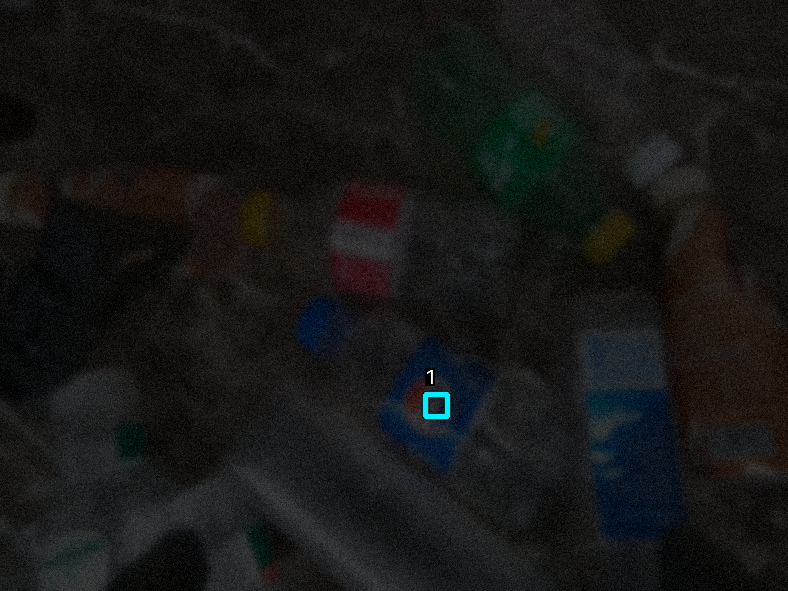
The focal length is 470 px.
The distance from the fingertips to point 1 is 0.14 m.
